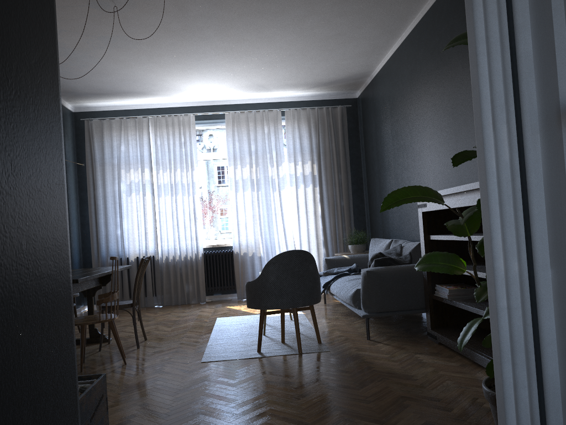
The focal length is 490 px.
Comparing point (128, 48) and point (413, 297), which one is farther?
point (128, 48)

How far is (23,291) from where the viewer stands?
4.68 feet

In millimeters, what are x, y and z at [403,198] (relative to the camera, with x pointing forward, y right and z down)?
(2081, 513, -91)

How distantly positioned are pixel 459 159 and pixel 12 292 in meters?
1.71

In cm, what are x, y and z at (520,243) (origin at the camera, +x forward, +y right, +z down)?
(72, 35, 3)

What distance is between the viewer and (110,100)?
23.1ft

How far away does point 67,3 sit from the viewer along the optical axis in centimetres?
412

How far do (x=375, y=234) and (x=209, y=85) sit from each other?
3125mm

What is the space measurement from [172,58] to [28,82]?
4.26 metres

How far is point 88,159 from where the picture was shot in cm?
710

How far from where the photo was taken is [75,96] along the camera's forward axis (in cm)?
671

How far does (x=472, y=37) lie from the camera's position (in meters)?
0.77

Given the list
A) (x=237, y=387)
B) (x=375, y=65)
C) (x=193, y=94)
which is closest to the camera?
(x=237, y=387)

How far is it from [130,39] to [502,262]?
498 centimetres

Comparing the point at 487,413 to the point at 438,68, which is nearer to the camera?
the point at 487,413

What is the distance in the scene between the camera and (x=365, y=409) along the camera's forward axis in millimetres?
2558

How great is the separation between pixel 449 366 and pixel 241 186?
4.63 metres

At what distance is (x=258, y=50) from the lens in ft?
18.0

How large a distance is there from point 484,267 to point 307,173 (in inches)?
163

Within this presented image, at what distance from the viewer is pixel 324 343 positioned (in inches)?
160

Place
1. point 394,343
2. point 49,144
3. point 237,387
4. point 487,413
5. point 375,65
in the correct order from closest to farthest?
point 49,144 < point 487,413 < point 237,387 < point 394,343 < point 375,65

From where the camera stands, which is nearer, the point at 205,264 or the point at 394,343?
the point at 394,343

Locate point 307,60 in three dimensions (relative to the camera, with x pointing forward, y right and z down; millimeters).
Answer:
(5909, 297, -1930)
